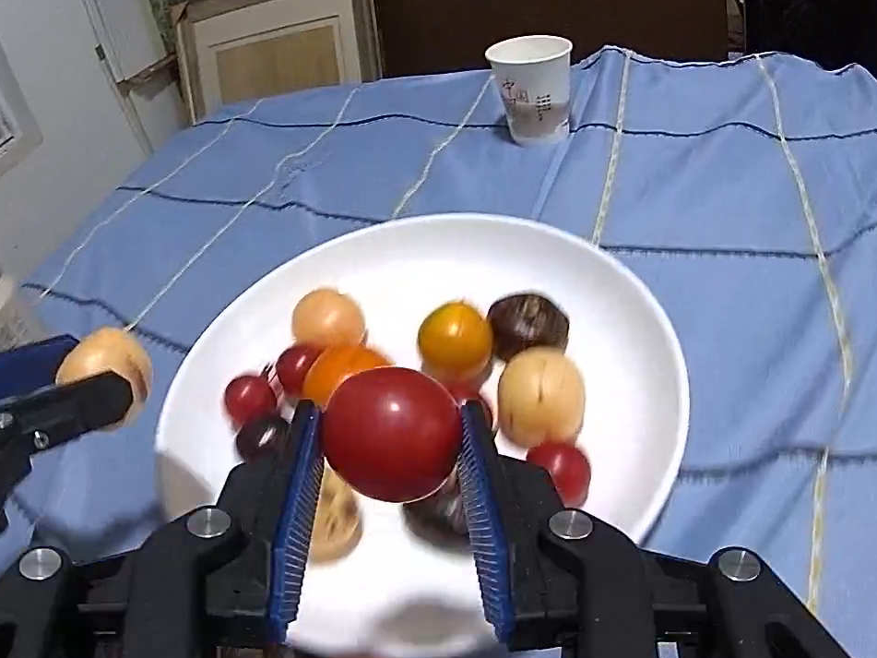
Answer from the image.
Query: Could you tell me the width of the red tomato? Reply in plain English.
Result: I'd estimate 2.9 cm.
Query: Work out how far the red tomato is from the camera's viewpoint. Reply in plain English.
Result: Close to 10.8 cm.
